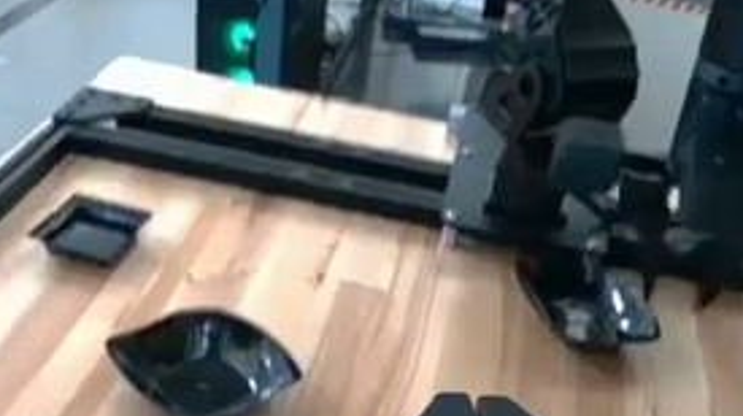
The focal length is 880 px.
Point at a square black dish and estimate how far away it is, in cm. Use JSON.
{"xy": [90, 228], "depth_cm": 61.3}
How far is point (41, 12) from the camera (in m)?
3.101
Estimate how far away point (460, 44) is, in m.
2.794
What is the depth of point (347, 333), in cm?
57.0
